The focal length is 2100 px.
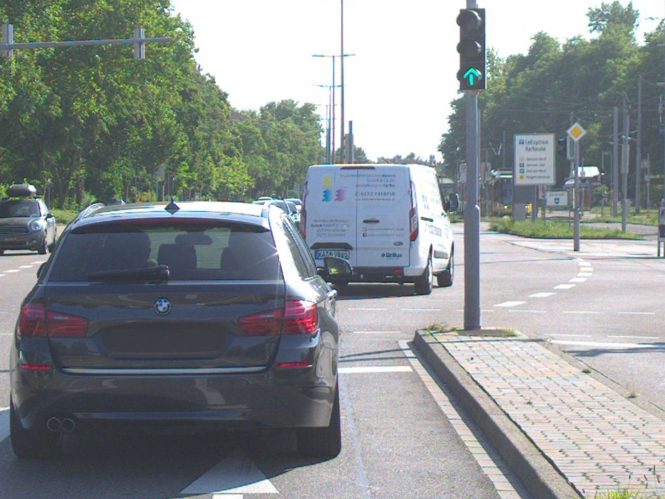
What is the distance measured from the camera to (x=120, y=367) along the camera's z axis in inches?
423

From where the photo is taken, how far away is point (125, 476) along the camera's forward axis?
11373mm

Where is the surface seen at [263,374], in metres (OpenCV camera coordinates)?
(-0.35, 0.63, 10.71)

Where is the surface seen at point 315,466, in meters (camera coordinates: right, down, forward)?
(-0.09, 1.19, 11.60)

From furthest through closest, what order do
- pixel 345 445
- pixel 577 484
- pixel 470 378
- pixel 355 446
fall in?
pixel 470 378
pixel 355 446
pixel 345 445
pixel 577 484

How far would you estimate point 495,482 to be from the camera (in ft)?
36.4

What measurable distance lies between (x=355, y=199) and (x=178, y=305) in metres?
19.9

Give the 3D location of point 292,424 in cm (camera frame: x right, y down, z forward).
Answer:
(-21, 89, 1074)

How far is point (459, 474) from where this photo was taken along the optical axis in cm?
1134

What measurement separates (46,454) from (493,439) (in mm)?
2960

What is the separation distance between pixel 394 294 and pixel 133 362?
65.3 ft

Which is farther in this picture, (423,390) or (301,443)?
(423,390)

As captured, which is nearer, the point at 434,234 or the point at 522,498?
the point at 522,498

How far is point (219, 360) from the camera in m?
10.7

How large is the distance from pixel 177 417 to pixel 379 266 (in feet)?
65.4

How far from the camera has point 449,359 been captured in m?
18.4

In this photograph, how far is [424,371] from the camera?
17.7 m

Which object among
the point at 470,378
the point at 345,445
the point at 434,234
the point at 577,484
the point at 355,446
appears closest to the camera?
the point at 577,484

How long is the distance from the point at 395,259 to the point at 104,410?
20.0 m

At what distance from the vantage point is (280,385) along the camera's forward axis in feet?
35.3

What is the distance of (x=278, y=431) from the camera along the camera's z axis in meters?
10.7

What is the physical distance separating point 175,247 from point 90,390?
0.86 meters

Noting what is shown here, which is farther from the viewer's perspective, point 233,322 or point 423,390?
point 423,390
